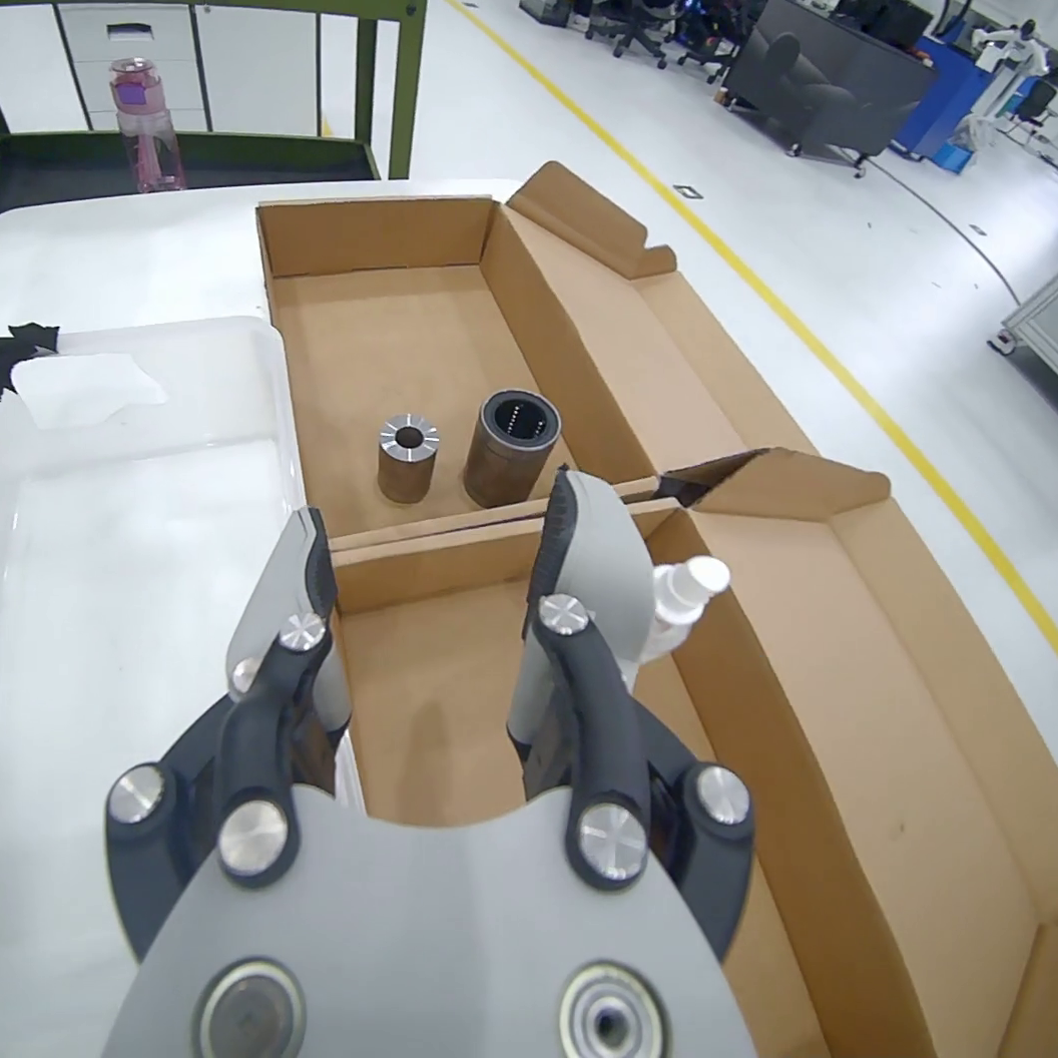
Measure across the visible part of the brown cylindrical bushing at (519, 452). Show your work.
Physical size ≈ 4.9 cm
Endpoints: (471, 440), (546, 460)
Apparent size = √((546 - 471)² + (460 - 440)²) = 78 px
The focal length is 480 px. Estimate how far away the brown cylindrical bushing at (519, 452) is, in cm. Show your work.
Distance = focal length · physical size / apparent size = 480 · 4.9 / 78 = 30.2 cm
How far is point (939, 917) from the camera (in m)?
0.207
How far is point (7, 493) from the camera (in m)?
0.303
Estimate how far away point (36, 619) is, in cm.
27.1
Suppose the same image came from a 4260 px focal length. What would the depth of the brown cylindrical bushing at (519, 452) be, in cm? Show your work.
Distance = focal length · physical size / apparent size = 4260 · 4.9 / 78 = 267.6 cm
